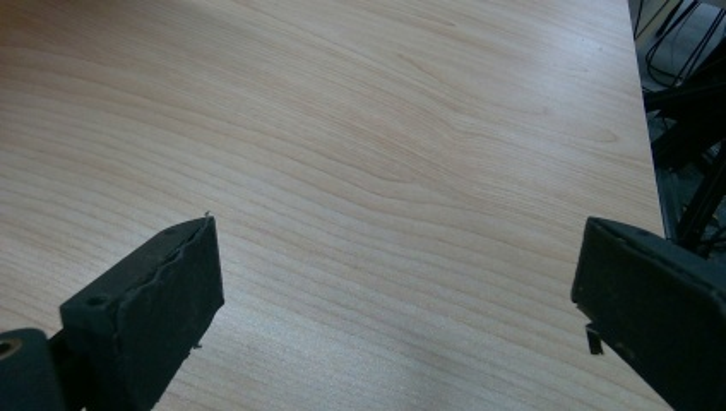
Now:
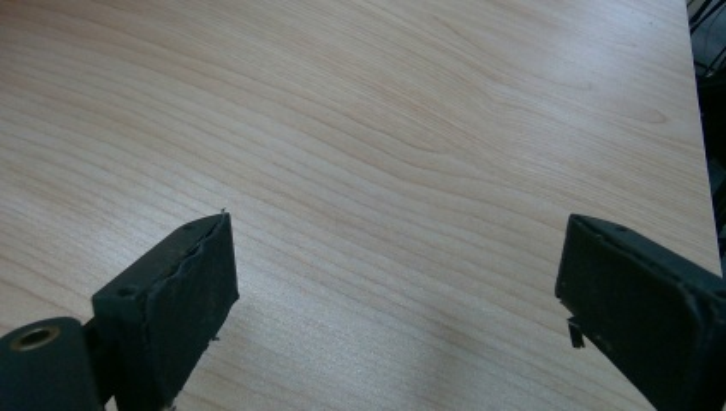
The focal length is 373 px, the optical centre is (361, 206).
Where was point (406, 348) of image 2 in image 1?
[378, 368]
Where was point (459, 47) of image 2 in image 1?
[423, 81]
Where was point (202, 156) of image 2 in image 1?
[183, 198]
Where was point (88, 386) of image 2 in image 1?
on the gripper
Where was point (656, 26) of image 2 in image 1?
[605, 52]
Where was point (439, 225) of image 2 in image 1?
[406, 250]
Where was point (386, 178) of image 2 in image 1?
[356, 209]
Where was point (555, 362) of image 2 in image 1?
[518, 373]
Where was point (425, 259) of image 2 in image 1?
[394, 283]
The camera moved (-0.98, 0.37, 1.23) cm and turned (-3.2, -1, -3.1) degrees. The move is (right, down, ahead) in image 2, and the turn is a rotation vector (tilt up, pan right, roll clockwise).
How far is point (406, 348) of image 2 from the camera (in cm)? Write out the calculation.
Match in image 1: (378, 368)
Lens distortion: small
Without the rotation = (378, 368) rotated by (3.2, 1, 3.1) degrees = (376, 345)
Shift in x = 376 - 406 = -30 px
Pixels from centre = 376 - 361 = 15 px
Depth = (focal length * move right - pixels from centre * move ahead) / shift = (373 * (-0.98) - 15 * 1.23) / (-30) = (-365.54 - 18.45) / (-30) = -383.99 / (-30) = 12.8 cm
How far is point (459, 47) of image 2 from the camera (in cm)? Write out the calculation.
Match in image 1: (423, 81)
Lens distortion: small
Without the rotation = (423, 81) rotated by (3.2, 1, 3.1) degrees = (438, 61)
Shift in x = 438 - 459 = -21 px
Pixels from centre = 438 - 361 = 77 px
Depth = (focal length * move right - pixels from centre * move ahead) / shift = (373 * (-0.98) - 77 * 1.23) / (-21) = (-365.54 - 94.71) / (-21) = -460.25 / (-21) = 21.9 cm
